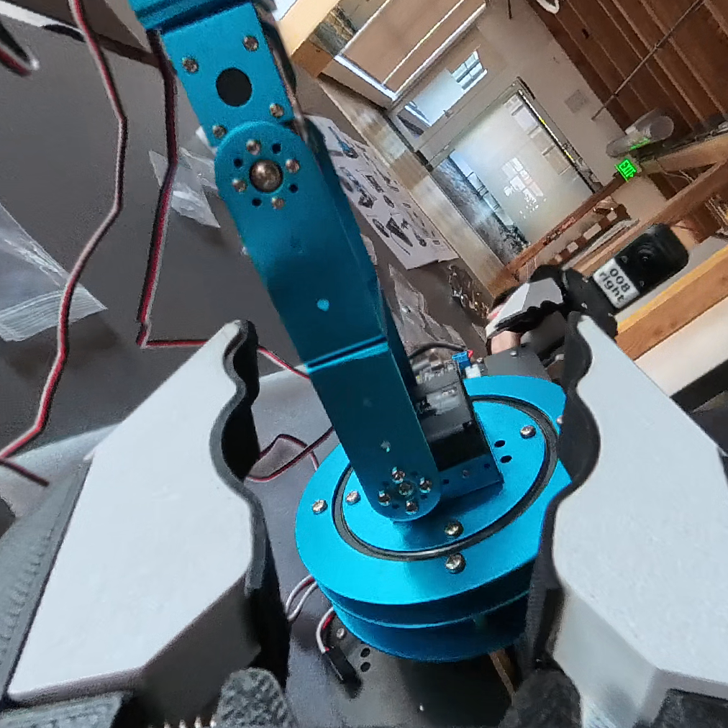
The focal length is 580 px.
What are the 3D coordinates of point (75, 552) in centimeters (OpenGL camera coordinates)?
(-3.7, -2.4, -7.9)

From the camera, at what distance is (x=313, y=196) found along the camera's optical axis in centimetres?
15.0

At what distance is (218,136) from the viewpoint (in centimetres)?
14.7

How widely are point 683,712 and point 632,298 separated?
50.2 centimetres

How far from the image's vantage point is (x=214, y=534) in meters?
0.079

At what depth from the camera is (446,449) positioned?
7.56 inches

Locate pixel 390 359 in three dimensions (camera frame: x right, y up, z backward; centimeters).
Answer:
(0.9, 0.2, -17.0)

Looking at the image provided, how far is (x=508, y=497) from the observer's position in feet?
0.617

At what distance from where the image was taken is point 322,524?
218 mm

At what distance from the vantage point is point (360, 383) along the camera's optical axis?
0.173 metres

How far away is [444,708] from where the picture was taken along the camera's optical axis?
0.698 ft

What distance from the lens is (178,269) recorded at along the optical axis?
0.369 meters

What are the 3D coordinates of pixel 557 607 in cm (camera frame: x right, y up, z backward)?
(2.4, -3.0, -6.9)
